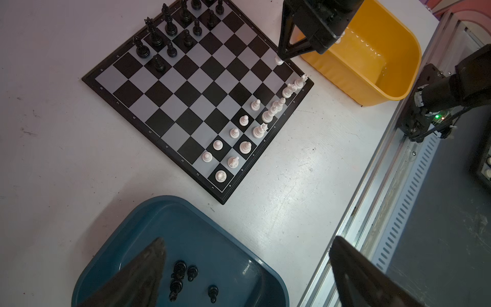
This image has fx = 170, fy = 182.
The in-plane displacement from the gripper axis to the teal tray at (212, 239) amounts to 2 in to the left and 6 in down.
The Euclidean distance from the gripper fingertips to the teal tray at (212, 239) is 8 in.
